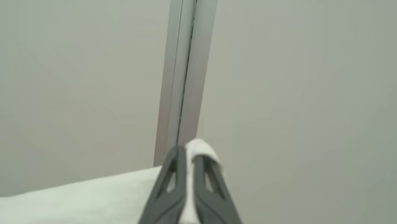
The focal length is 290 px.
**dist the point at <53, 27> to the point at <292, 68>? In inches, please. No need to be exact.**
16

**Work out how far the point at <120, 100> is from the camera's viewpoint. In inches, please. No need to be exact.**
20

**What's the distance between the point at <288, 138> and the point at <374, 100>? In inches, please. No need to be exact.**
5

**Report the point-to-point distance between the point at <3, 53> and the point at <120, 100>. In inches, please. No need to be exact.**
10

**Report the depth value at the point at <53, 27>. In inches, please. No need to be exact.**
20

